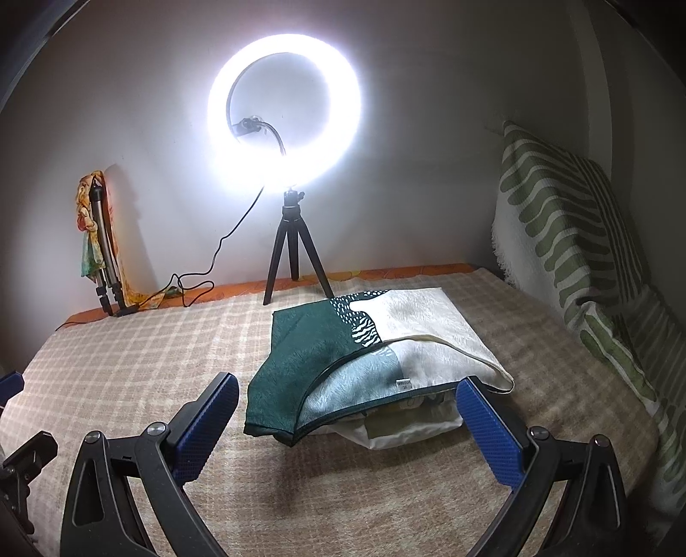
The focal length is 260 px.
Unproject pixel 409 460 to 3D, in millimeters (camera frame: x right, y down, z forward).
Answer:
(59, 151, 208)

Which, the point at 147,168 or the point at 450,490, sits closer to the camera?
the point at 450,490

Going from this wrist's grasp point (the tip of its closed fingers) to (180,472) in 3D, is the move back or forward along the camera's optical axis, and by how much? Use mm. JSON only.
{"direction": "back", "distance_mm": 76}

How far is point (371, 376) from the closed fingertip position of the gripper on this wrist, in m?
0.123

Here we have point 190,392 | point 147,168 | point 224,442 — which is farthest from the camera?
point 147,168

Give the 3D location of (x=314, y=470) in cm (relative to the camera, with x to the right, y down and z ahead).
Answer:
(-2.9, 15.6, 20.2)

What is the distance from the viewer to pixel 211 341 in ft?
1.131

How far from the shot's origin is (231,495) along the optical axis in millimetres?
172

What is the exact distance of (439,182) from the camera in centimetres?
56.4

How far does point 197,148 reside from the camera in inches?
15.80

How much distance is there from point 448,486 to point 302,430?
14.2cm

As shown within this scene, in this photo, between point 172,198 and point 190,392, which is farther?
point 172,198

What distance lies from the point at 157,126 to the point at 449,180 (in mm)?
677

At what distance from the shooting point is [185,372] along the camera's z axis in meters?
0.289

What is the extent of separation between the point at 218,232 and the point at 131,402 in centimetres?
38.6

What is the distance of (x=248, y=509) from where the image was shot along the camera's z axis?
0.534ft

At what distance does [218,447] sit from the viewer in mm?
213

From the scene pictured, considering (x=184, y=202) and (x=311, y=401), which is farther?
(x=184, y=202)

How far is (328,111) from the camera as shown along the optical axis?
1.259 feet

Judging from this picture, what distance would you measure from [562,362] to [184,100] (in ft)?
2.659

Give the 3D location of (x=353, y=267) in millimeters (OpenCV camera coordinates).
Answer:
(16, -73, 616)

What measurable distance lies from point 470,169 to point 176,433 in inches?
28.37

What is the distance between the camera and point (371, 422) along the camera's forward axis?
0.222m

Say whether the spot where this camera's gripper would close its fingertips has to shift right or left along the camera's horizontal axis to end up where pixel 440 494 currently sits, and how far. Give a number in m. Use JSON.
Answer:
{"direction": "right", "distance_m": 0.082}

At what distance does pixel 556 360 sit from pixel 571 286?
8.00 inches

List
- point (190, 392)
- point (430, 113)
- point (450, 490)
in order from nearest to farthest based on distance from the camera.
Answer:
point (450, 490) → point (190, 392) → point (430, 113)

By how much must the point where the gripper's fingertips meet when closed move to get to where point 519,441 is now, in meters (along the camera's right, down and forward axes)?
(0.051, 0.006, -0.071)
